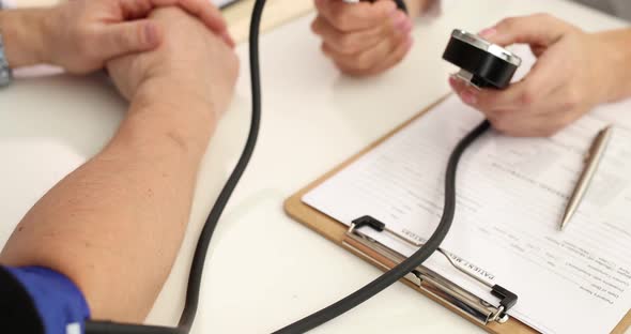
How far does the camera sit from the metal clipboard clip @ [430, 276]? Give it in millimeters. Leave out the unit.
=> 618
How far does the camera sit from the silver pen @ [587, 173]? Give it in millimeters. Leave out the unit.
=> 698
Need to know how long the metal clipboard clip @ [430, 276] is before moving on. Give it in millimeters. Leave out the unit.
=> 116
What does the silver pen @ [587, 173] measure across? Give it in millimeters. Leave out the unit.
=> 9
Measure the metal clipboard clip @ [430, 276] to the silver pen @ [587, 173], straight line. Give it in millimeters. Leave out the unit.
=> 162
